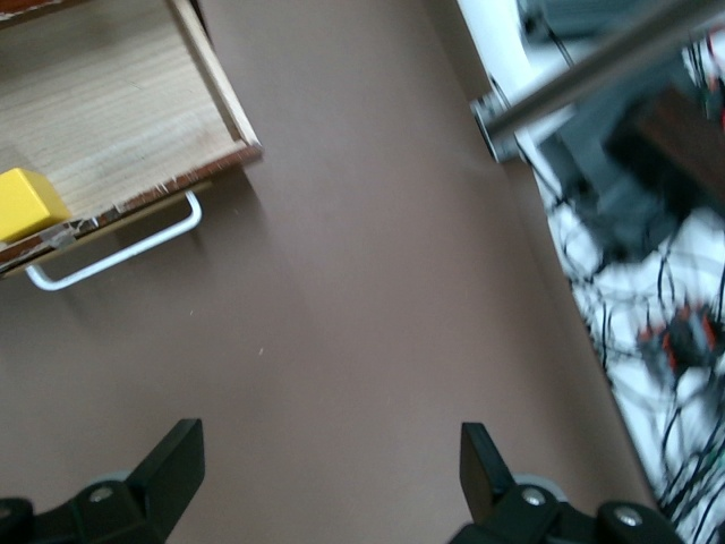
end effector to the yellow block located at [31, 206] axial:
226 mm
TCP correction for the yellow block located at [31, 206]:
Left: 275 mm and up: 92 mm
